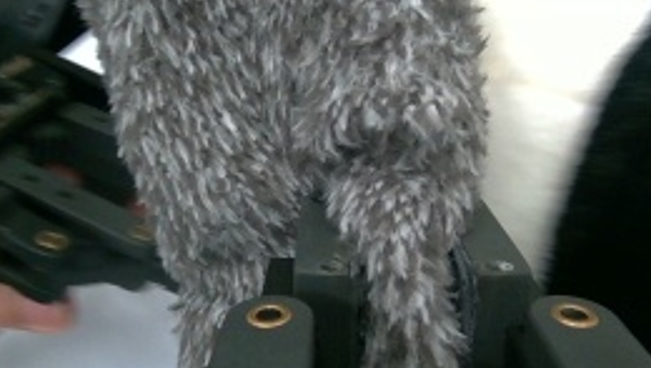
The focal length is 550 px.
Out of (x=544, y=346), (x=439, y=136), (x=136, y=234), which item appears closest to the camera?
(x=544, y=346)

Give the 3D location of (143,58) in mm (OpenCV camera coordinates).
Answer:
(-33, -23, 101)

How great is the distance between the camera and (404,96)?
8.7 cm

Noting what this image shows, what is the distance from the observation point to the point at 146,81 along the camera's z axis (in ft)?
0.334

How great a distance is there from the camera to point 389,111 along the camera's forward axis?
0.087 m

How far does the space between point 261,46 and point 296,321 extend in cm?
5.2

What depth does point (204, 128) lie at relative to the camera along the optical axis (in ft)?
0.336

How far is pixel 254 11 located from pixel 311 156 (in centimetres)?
2.8

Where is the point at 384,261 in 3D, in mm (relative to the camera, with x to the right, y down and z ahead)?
(9, 12, 83)

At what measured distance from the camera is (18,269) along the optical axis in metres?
0.158

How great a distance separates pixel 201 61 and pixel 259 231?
1.31 inches

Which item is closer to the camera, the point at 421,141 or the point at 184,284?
the point at 421,141

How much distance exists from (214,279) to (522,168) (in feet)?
0.518

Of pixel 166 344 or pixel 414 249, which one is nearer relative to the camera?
pixel 414 249

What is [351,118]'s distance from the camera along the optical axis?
0.090m

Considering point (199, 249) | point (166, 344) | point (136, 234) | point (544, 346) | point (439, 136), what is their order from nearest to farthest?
point (544, 346) < point (439, 136) < point (199, 249) < point (136, 234) < point (166, 344)

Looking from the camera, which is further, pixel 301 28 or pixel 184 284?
pixel 184 284

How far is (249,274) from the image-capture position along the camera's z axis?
10.9 cm

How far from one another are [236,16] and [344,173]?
3.5 cm

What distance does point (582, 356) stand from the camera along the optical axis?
62mm

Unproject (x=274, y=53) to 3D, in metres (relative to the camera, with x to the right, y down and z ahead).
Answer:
(-0.009, -0.023, 0.097)

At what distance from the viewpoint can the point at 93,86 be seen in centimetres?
19.2

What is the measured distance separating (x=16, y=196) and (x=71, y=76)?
54mm
